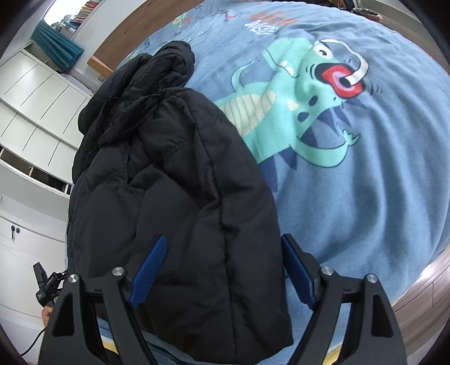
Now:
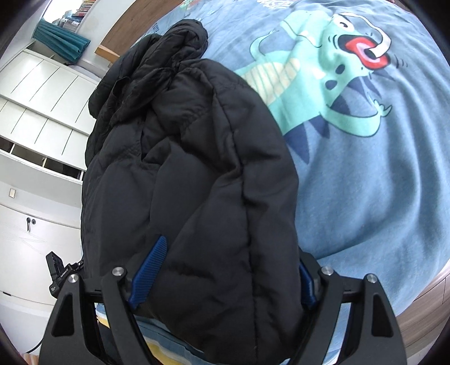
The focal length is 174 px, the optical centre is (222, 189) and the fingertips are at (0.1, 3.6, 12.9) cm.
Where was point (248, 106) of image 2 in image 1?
[225, 141]
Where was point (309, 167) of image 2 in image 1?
[277, 195]
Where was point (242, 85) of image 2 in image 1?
[220, 120]
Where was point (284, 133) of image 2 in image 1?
[257, 165]
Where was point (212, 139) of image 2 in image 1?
[194, 171]
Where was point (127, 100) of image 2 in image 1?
[115, 124]
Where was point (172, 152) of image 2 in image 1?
[156, 179]
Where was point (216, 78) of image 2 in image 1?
[198, 112]
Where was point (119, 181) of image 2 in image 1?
[106, 202]
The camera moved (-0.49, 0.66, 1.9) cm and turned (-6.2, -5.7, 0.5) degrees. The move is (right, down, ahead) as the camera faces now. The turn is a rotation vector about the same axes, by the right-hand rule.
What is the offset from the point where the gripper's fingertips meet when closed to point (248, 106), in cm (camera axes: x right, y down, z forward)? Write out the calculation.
Match in image 1: (225, 141)
Lens distortion: too large to triangulate
Estimated depth ~ 11.1 cm
Right of the camera ~ 1.8 cm
Down from the camera ~ -5.8 cm
From the fingertips = (right, down, depth) - fingertips = (1.8, -5.8, 11.1) - (0.1, 3.6, 12.9) = (1.7, -9.4, -1.8) cm
Between the fingers? no
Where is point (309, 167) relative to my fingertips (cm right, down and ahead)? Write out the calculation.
Match in image 1: (277, 195)
Lens distortion: too large to triangulate
Estimated depth ~ 11.7 cm
Right of the camera ~ 6.5 cm
Down from the camera ~ -1.6 cm
From the fingertips = (right, down, depth) - fingertips = (6.5, -1.6, 11.7) - (0.1, 3.6, 12.9) = (6.4, -5.2, -1.2) cm
Between the fingers? no
